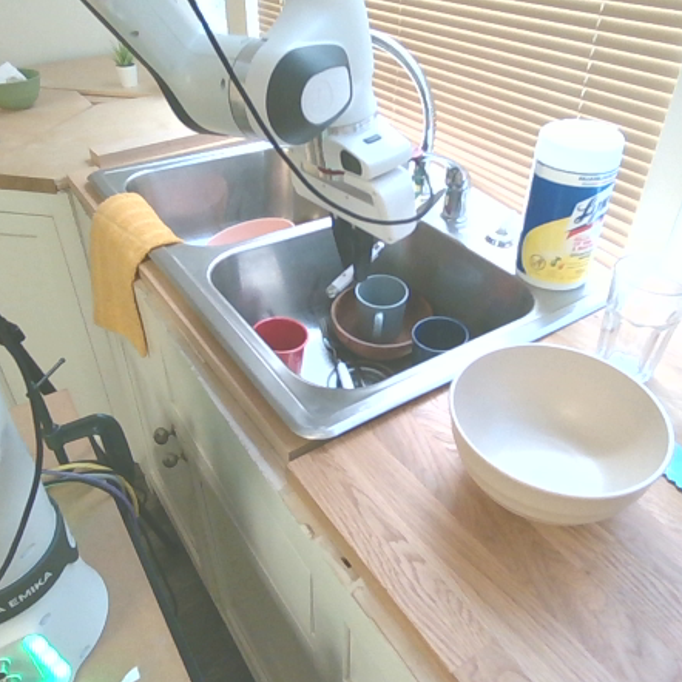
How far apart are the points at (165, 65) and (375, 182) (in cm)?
23.1
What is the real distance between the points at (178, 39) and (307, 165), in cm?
23.1
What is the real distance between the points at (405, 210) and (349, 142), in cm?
9.3
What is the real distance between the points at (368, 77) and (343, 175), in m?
0.107
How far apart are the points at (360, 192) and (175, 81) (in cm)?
22.4
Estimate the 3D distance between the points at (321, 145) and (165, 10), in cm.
19.8
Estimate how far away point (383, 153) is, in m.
0.629
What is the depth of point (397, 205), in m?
0.648
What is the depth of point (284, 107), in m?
0.537
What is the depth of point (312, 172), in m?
0.747
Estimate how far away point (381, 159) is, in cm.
62.4
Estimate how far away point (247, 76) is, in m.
0.544
